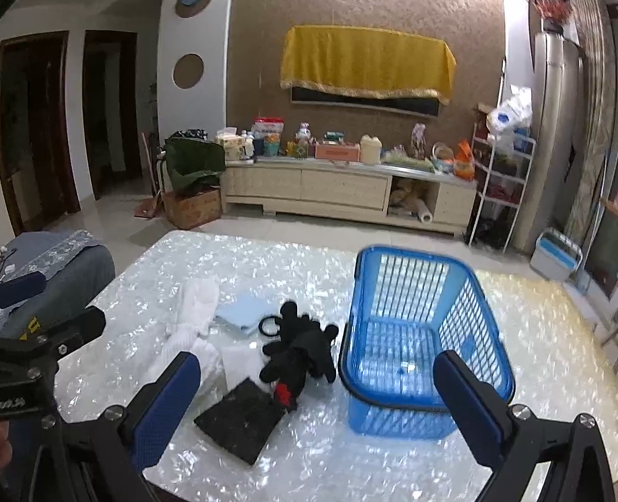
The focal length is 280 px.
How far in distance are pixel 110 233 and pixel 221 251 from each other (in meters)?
1.704

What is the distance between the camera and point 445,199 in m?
1.628

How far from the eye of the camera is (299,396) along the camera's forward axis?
0.332 meters

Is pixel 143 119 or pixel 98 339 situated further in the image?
pixel 143 119

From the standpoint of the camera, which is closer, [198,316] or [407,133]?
[198,316]

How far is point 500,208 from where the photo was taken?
1691 millimetres

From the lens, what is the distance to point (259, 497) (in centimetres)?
20.8

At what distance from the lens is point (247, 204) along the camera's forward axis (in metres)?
2.087

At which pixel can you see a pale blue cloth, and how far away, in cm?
[241,311], 46.5 cm

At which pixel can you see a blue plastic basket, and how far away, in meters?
[424, 331], 0.427 meters

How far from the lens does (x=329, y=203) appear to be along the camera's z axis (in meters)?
1.795

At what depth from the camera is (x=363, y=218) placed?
180.4 cm

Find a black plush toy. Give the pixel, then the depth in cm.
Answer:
(302, 354), 33.4 cm

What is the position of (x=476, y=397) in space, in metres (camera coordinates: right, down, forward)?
(0.053, 0.045, 0.067)

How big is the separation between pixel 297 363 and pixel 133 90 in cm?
378.6

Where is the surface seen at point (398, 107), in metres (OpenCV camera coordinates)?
(0.595, -0.990, 1.645)

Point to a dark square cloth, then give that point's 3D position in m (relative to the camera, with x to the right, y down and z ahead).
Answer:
(241,419), at (-0.084, 0.203, 0.284)

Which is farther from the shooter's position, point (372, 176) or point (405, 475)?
point (372, 176)

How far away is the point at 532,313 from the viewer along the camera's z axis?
1.527 ft

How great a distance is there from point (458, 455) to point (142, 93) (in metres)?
3.897

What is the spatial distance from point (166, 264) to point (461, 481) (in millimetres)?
696
